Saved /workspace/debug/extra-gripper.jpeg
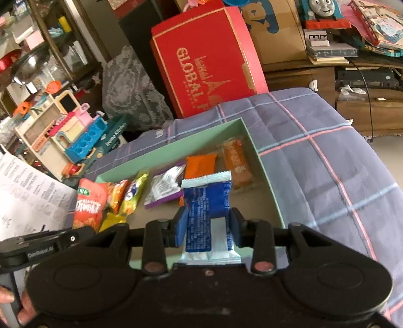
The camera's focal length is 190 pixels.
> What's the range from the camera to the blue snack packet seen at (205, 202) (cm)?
approximately 15.2 centimeters
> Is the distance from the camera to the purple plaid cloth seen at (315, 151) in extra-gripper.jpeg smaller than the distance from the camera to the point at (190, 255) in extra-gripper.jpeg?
no
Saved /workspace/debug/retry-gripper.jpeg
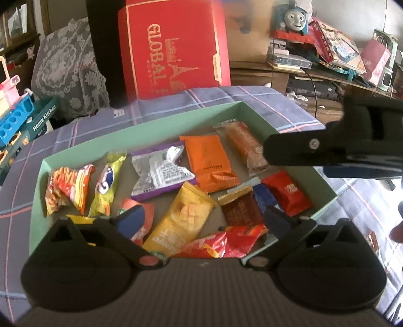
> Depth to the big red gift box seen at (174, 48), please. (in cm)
approximately 49.6 centimeters
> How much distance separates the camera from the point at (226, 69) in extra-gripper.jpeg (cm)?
approximately 55.7 centimeters
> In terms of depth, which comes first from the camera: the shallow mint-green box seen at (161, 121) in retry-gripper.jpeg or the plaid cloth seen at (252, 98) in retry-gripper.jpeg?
the shallow mint-green box
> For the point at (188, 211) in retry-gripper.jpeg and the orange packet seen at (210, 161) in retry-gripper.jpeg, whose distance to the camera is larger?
the orange packet seen at (210, 161) in retry-gripper.jpeg
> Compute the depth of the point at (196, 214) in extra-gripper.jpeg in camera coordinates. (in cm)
approximately 14.5 centimeters
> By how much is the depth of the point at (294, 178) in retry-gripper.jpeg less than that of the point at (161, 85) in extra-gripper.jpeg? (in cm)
60.0 centimeters
